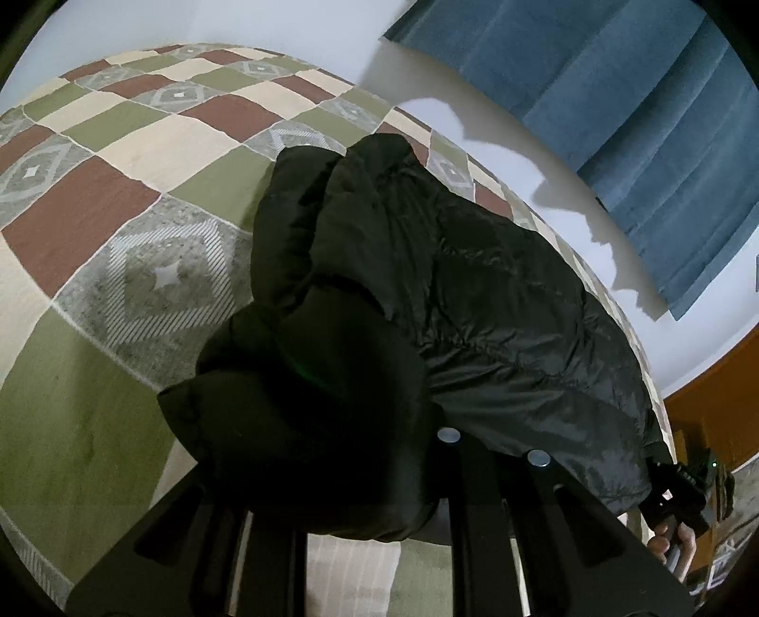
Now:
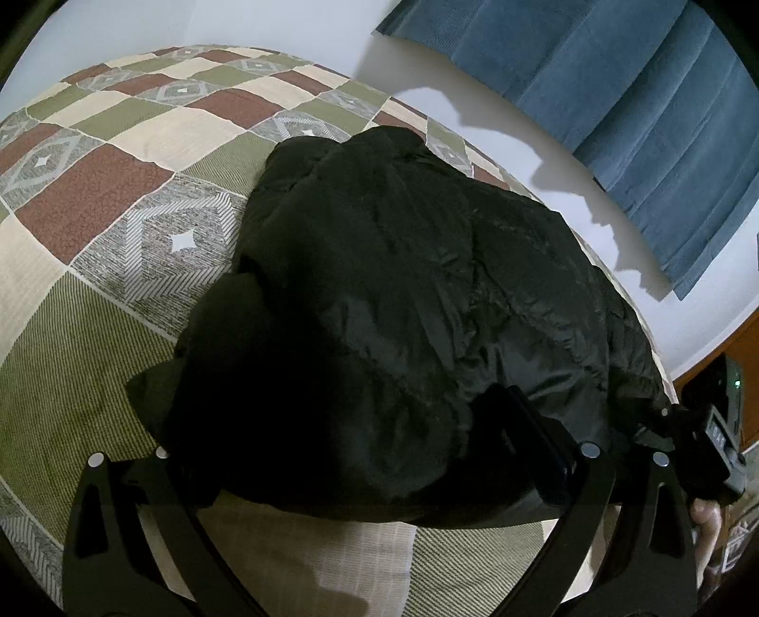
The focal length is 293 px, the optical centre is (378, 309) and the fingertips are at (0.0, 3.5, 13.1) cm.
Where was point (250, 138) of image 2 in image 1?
[243, 153]
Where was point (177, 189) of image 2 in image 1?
[163, 213]
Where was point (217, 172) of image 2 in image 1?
[207, 194]
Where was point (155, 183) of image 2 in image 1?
[141, 206]
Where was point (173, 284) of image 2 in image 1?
[156, 326]
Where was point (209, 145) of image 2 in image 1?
[200, 161]
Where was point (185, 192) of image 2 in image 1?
[171, 218]
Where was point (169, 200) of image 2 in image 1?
[154, 227]
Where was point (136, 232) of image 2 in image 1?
[119, 263]
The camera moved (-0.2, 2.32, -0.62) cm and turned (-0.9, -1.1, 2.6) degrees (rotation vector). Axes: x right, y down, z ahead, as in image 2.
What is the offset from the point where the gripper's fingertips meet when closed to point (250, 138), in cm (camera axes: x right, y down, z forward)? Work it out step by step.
In image 1: (243, 153)
Lens distortion: too large to triangulate
Estimated depth ≈ 21.5 cm
Right of the camera ≈ -11.7 cm
Down from the camera ≈ -15.6 cm
From the fingertips = (right, down, depth) − fingertips = (-11.7, -15.6, 21.5) − (0.0, 3.5, 13.1) = (-11.7, -19.1, 8.4) cm
Would the fingertips close on that exact spot? no
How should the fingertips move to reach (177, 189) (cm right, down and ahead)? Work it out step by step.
In image 1: (163, 213)
Lens distortion: too large to triangulate
Estimated depth ≈ 14.7 cm
Right of the camera ≈ -13.2 cm
Down from the camera ≈ -7.9 cm
From the fingertips = (right, down, depth) − fingertips = (-13.2, -7.9, 14.7) − (0.0, 3.5, 13.1) = (-13.2, -11.4, 1.6) cm
Would the fingertips close on that exact spot? no
